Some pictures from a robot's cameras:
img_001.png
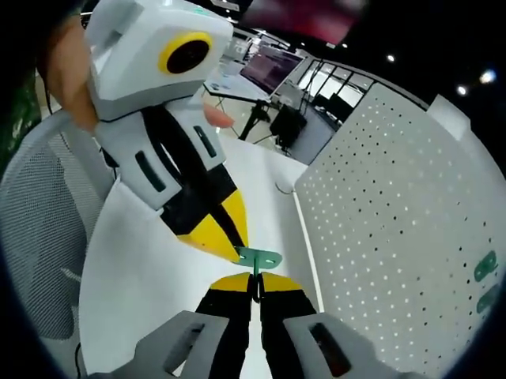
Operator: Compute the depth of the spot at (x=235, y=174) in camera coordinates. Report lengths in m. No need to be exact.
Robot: approx. 0.40 metres
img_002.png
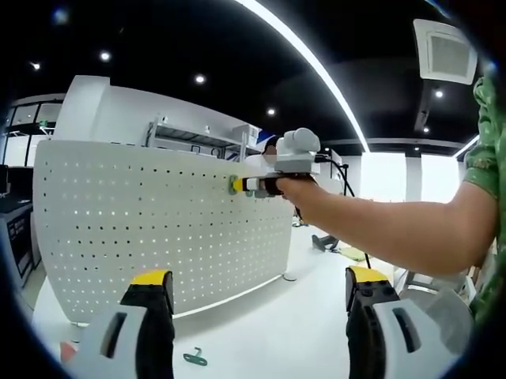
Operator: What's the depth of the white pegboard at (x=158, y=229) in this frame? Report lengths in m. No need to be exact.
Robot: approx. 0.26 metres
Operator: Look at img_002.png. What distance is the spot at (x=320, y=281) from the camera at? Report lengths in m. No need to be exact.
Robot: approx. 0.51 metres
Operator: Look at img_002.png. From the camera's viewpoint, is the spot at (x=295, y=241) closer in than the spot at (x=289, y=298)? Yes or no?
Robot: no
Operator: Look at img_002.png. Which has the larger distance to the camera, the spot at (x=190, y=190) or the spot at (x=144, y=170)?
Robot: the spot at (x=190, y=190)
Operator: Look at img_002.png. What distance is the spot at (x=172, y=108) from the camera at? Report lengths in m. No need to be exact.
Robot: approx. 2.36 metres
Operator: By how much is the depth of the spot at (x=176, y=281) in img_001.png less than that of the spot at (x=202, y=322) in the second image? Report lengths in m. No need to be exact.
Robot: 0.09 metres
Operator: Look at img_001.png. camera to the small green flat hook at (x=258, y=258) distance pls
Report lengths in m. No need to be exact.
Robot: approx. 0.13 metres
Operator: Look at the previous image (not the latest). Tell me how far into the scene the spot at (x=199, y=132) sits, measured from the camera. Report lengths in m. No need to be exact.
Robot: approx. 0.11 metres
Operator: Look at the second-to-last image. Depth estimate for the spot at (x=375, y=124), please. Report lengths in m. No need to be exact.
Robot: approx. 0.24 metres
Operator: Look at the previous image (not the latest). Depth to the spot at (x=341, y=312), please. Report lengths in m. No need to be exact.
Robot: approx. 0.22 metres
